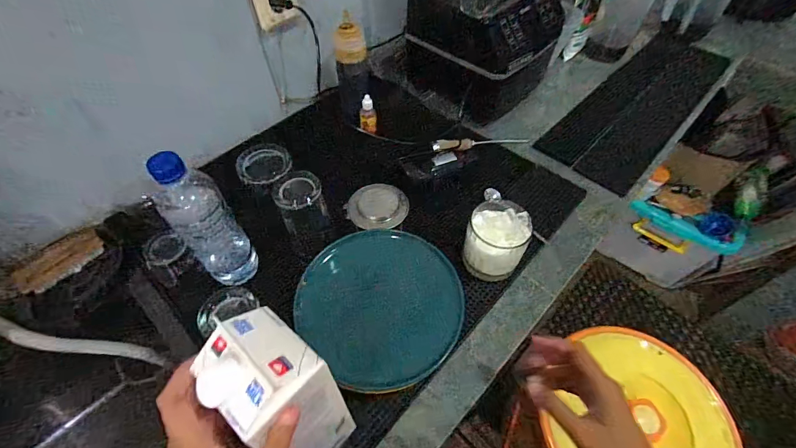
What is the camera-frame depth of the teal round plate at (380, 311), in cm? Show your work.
Opposite edges: (293, 311), (465, 311)
Physical span parallel to the image plane ~ 22.1 cm
Span in the image = 465 - 293 = 172 px
Focal length ~ 370 px
Distance from the camera = focal length * physical span / span in the image = 370 * 22.1 / 172 = 47.5 cm
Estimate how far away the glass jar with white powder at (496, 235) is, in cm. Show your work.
Opposite edges: (515, 203), (473, 276)
Physical span parallel to the image plane ~ 12.0 cm
Span in the image = sqrt((515 - 473)**2 + (276 - 203)**2) = 84 px
Distance from the camera = focal length * physical span / span in the image = 370 * 12.0 / 84 = 52.9 cm
